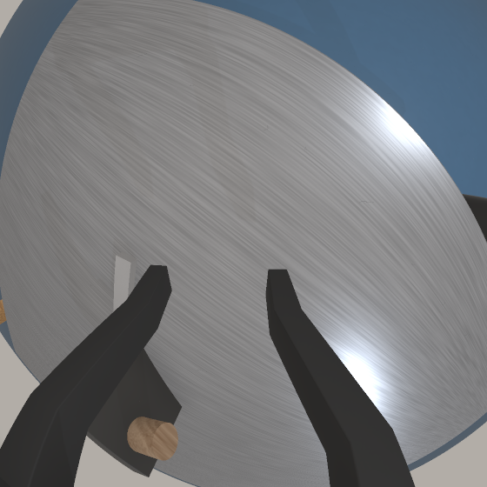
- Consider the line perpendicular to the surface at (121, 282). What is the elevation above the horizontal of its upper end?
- 90°
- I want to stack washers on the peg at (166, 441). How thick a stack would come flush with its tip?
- 1.1 inches
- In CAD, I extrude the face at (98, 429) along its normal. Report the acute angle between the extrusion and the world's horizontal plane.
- 0°
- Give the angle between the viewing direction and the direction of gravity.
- 18°
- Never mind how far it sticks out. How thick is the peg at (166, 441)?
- 1.5 inches
